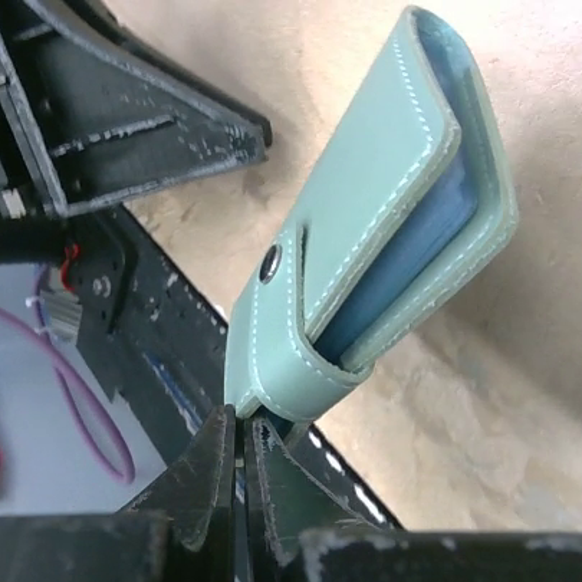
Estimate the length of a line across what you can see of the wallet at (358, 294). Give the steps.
Real size ≈ 7.4 cm
Edges: (285, 422), (481, 81)
Apparent size = sqrt((481 - 285)^2 + (422 - 81)^2) = 393 px
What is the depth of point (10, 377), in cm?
58.9
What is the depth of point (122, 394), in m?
0.388
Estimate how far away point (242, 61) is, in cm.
25.7
